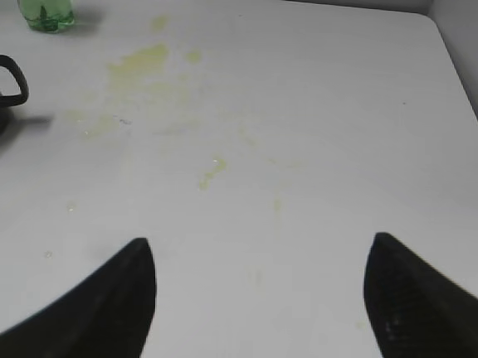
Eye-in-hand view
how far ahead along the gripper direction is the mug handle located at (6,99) approx. 29.7 cm
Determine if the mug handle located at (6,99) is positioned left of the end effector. yes
